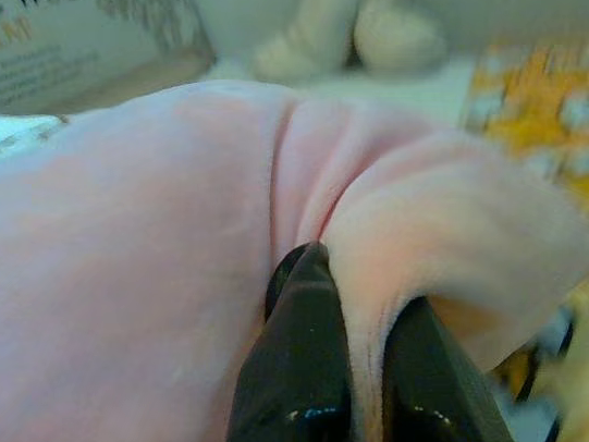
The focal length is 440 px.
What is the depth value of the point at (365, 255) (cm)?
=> Estimated at 7.4cm.
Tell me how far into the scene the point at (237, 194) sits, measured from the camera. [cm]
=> Close to 11.8cm.
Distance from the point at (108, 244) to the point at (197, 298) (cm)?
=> roughly 2.3cm
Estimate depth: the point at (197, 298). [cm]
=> About 9.2cm from the camera.
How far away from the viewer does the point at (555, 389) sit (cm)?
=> It's 28.4cm away.
